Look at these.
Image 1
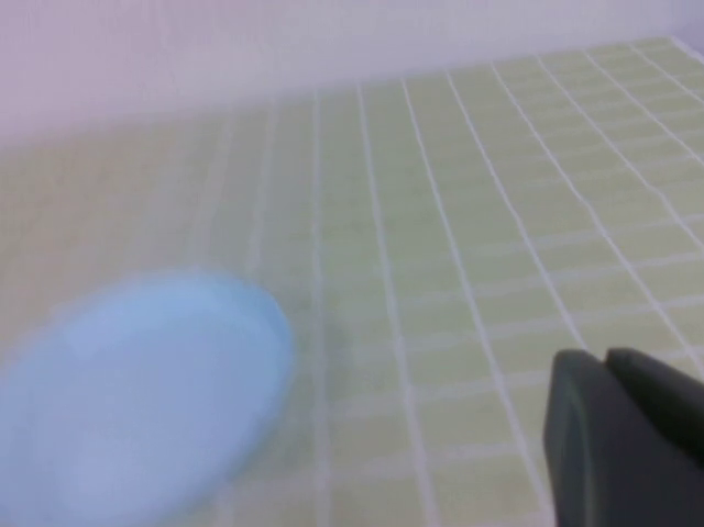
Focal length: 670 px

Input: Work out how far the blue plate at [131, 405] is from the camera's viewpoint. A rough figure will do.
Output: 0.39 meters
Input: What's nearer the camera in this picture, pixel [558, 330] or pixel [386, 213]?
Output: pixel [558, 330]
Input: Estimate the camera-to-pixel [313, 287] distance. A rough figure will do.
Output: 0.46 meters
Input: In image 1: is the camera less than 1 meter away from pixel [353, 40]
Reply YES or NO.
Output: YES
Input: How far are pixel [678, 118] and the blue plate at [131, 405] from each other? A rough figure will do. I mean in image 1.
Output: 0.51 meters
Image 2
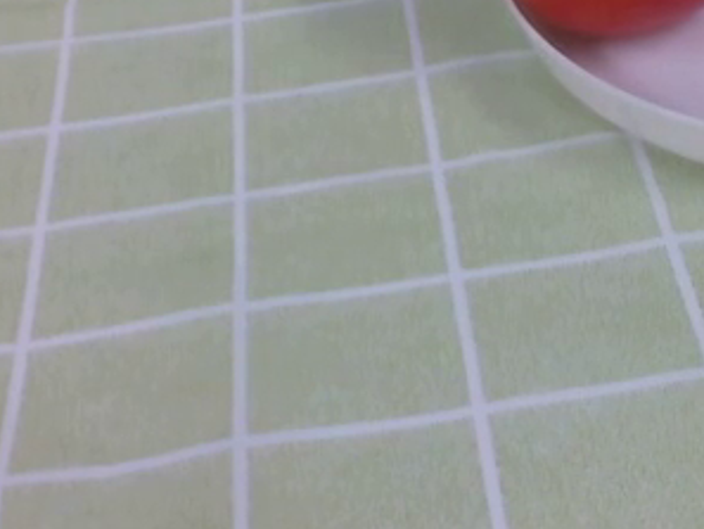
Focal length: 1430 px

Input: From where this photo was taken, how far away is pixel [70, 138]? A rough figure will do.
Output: 0.37 meters
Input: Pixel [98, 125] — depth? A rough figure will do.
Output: 0.38 meters
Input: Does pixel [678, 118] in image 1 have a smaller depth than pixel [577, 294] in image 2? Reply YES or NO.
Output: NO
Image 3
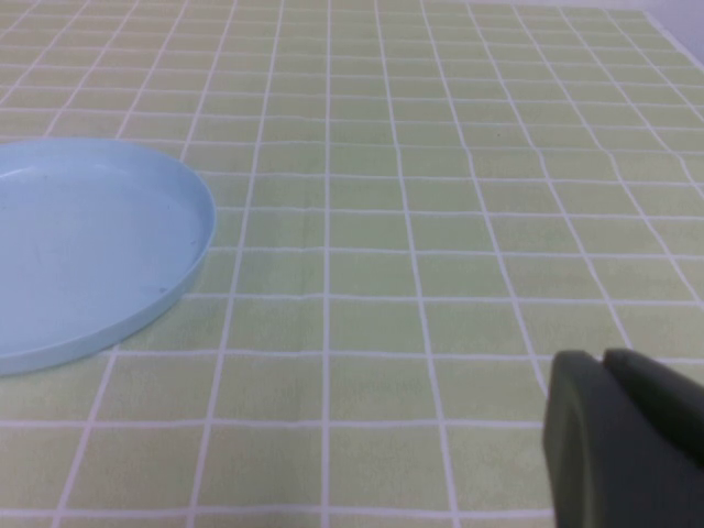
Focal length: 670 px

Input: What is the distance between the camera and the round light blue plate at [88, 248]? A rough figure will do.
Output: 0.37 meters
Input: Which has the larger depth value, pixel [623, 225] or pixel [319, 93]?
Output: pixel [319, 93]
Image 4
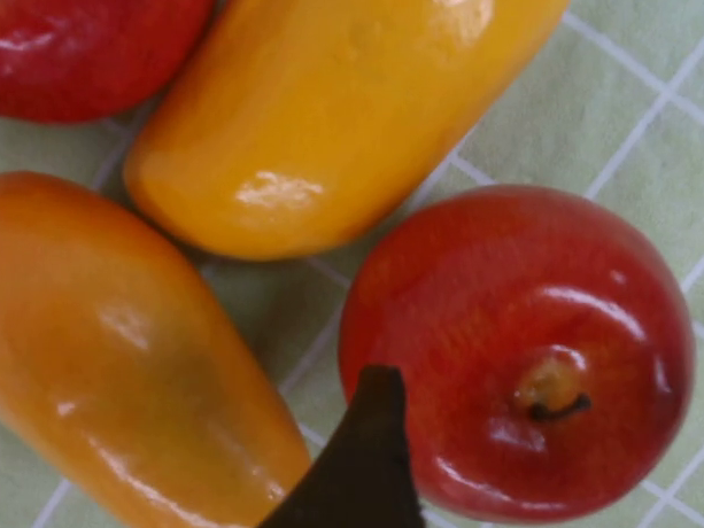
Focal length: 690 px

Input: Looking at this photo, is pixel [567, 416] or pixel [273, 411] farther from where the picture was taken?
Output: pixel [273, 411]
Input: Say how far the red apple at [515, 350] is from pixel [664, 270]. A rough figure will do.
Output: 0.04 meters
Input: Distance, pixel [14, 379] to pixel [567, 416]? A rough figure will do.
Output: 0.12 meters
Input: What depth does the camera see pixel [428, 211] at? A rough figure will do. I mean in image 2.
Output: 0.33 meters
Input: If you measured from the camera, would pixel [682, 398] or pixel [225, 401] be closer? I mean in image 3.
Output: pixel [682, 398]
